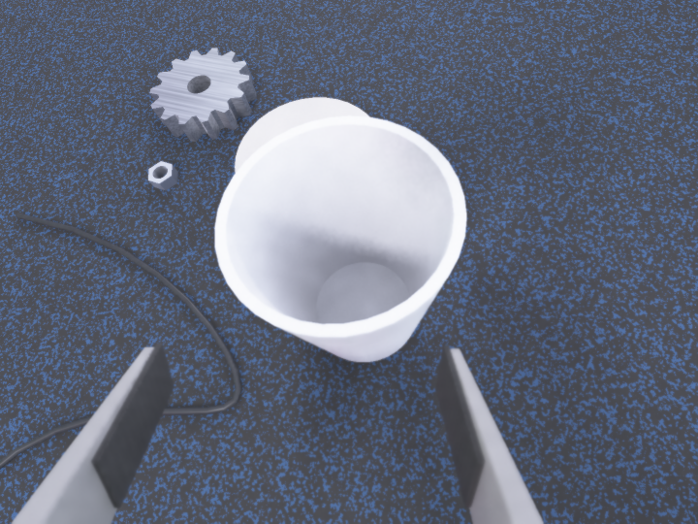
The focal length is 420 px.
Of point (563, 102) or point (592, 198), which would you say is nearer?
point (592, 198)

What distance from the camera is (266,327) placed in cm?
18.5

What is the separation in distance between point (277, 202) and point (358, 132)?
34 millimetres

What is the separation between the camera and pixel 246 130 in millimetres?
235

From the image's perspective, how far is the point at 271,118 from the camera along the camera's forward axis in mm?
210

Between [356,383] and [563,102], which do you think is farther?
[563,102]

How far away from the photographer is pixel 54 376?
187 millimetres

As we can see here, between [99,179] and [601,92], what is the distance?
10.76 inches

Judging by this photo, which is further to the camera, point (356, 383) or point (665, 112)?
point (665, 112)

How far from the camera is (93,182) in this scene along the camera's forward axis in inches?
9.16

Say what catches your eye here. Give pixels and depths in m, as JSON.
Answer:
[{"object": "nut", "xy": [160, 172], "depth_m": 0.226}, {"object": "gear", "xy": [208, 104], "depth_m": 0.228}, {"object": "cup", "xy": [342, 233], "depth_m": 0.168}]

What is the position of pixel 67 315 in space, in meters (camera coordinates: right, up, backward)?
(-0.134, -0.026, -0.200)

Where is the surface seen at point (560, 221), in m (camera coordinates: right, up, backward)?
(0.096, 0.018, -0.189)

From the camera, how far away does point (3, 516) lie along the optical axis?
16.5 cm

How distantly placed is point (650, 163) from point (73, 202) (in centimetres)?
29.4

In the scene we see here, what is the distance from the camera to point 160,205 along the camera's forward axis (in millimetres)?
220

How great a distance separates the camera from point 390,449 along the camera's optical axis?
15.8cm

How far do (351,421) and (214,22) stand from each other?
0.27 meters
